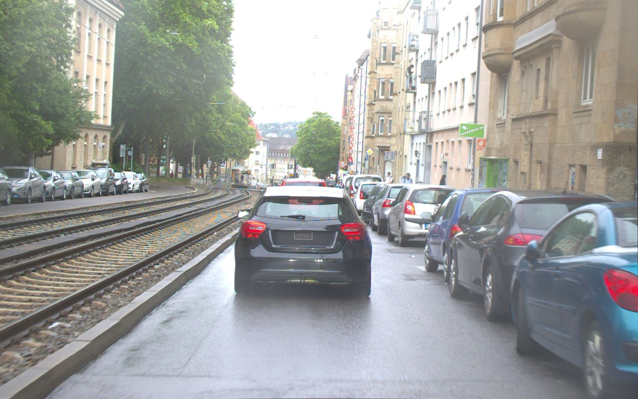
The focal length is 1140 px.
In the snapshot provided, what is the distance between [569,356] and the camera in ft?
28.1

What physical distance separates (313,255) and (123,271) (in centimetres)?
524

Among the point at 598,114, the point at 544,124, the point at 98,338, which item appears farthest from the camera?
the point at 544,124

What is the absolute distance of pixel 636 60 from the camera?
2467 cm

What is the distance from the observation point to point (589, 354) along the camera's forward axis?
783 cm

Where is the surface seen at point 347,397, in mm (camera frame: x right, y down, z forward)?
(216, 1426, 8106)

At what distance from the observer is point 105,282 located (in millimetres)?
16427

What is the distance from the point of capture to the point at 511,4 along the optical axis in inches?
1530

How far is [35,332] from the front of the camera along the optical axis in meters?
10.5

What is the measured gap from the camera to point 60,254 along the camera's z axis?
2033 cm

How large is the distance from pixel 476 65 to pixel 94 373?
1681 inches

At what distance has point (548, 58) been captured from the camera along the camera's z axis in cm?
3382

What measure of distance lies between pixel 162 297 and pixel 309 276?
189 centimetres

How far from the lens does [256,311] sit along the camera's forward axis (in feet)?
44.6

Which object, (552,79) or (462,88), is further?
(462,88)

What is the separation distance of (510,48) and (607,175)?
13.1m

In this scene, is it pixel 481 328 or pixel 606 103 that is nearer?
pixel 481 328

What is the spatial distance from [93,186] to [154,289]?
47.9 meters

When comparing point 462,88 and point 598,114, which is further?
point 462,88

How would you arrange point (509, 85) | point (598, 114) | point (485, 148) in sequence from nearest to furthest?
point (598, 114), point (509, 85), point (485, 148)

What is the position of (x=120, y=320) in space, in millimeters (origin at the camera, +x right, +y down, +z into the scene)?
(-1895, 1197, 11001)

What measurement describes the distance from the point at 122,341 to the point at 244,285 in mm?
3897

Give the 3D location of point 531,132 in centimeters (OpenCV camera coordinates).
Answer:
(655, -191, 3479)
